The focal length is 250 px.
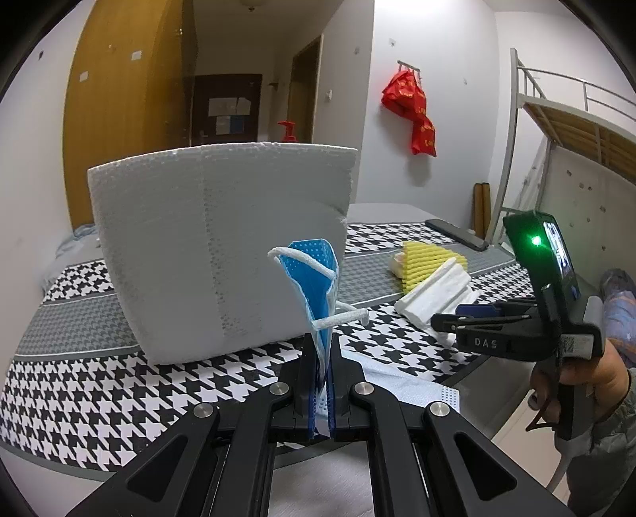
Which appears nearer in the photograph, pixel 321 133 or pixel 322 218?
pixel 322 218

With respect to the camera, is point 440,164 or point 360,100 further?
point 440,164

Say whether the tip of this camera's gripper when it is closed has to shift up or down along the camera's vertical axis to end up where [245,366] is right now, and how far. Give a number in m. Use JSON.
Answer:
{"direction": "down", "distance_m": 0.038}

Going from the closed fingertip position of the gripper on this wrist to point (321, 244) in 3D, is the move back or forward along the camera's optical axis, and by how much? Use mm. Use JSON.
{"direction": "back", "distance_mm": 40}

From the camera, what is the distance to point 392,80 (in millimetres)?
1103

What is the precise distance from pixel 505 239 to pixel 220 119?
3.806m

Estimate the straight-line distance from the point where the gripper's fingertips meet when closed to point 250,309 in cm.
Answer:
7.0

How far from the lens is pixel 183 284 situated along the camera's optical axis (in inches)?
5.53

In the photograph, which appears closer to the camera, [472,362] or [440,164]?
[472,362]

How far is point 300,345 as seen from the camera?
0.212m

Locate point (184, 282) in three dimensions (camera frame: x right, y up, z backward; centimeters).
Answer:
(-8.7, -0.4, -14.0)

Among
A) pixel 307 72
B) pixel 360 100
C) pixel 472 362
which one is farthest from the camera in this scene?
pixel 307 72

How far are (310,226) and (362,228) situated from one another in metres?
0.340

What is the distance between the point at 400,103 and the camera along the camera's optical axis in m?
1.157

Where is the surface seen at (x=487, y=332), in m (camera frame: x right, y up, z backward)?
(0.119, -0.039, -0.141)

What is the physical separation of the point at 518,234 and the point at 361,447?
0.177m

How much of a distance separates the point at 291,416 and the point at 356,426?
2.1 cm

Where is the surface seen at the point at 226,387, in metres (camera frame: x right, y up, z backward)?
(-0.071, -0.084, -0.164)

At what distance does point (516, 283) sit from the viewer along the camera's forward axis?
349 millimetres

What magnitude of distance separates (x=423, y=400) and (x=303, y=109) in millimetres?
2965

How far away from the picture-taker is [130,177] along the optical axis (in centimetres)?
9.3

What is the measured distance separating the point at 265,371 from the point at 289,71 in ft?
10.685

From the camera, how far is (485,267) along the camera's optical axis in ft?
1.280

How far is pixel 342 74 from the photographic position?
1.318 meters

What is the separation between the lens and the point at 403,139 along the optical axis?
138.8 centimetres

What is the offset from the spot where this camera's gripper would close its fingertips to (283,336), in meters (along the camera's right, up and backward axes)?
(-0.031, -0.017, -0.077)

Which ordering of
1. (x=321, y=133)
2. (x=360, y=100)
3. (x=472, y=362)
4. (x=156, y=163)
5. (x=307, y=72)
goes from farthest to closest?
(x=307, y=72)
(x=321, y=133)
(x=360, y=100)
(x=472, y=362)
(x=156, y=163)
